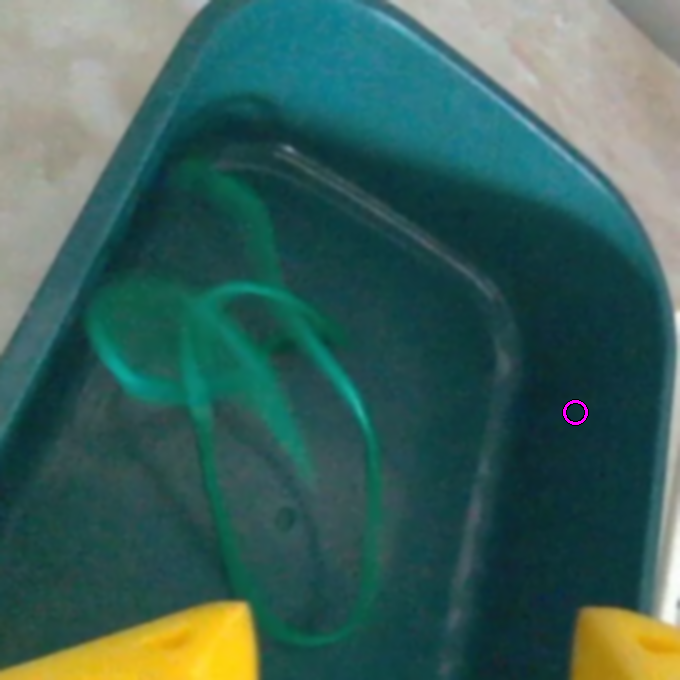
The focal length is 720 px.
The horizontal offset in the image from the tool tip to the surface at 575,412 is 5.4cm to the right.
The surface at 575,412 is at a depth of 23.8cm.
